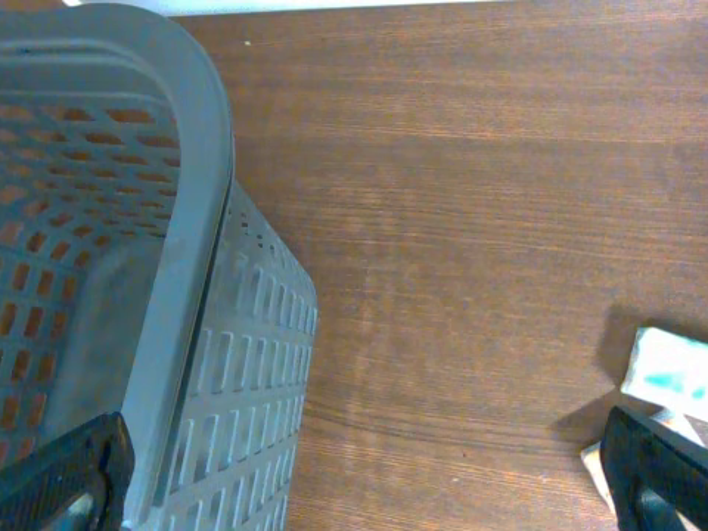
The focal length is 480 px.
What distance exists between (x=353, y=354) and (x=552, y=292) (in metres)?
0.18

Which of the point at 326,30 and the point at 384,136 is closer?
the point at 384,136

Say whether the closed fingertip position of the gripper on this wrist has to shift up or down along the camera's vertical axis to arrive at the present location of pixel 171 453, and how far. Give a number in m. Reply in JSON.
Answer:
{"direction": "down", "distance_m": 0.022}

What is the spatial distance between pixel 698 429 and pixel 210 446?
0.35 meters

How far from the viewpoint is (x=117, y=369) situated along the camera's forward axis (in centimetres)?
44.1

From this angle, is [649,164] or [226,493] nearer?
[226,493]

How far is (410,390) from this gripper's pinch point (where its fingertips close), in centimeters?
31.5

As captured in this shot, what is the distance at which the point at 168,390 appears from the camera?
14.3 cm

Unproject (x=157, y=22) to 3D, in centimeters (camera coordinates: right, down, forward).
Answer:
(-7.1, -8.7, 17.4)

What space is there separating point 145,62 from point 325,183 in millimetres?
294

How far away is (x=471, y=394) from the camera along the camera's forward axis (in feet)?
1.27

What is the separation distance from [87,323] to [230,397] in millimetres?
302

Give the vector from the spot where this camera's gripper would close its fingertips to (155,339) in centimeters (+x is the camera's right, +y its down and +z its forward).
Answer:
(-6.2, -1.1, 5.2)

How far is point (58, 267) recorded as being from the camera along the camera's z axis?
42.1 cm

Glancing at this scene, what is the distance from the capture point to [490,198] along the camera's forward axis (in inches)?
16.60

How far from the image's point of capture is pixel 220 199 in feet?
0.51

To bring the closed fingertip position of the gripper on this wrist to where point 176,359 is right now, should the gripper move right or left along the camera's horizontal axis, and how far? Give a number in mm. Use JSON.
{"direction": "left", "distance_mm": 56}

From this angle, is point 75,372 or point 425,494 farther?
point 75,372

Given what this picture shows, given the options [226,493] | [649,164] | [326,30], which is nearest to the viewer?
[226,493]

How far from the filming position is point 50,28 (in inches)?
7.25

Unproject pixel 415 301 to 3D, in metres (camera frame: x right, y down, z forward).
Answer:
(0.053, 0.031, 0.416)

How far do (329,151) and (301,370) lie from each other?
0.21m

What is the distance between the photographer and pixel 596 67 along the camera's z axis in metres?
0.43

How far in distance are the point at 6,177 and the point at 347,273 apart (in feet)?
0.86

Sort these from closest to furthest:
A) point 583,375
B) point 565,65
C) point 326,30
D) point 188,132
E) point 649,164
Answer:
point 188,132
point 583,375
point 649,164
point 565,65
point 326,30

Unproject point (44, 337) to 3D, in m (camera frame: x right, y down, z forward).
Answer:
(-0.265, 0.062, 0.418)

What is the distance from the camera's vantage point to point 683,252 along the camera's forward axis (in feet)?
1.23
